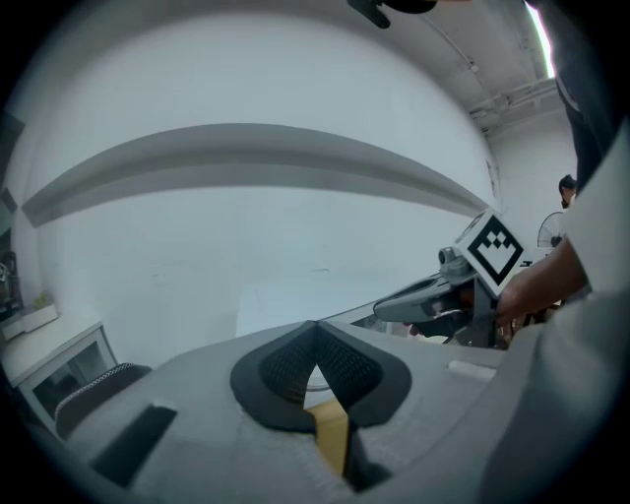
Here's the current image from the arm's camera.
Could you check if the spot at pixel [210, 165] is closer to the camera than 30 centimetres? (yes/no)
no

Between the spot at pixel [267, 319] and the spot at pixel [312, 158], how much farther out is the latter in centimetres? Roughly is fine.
roughly 37 centimetres

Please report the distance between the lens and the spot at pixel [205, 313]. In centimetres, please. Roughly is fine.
roughly 48 centimetres

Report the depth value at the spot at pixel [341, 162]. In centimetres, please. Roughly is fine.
roughly 64 centimetres

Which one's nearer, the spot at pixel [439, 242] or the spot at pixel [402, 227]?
the spot at pixel [402, 227]

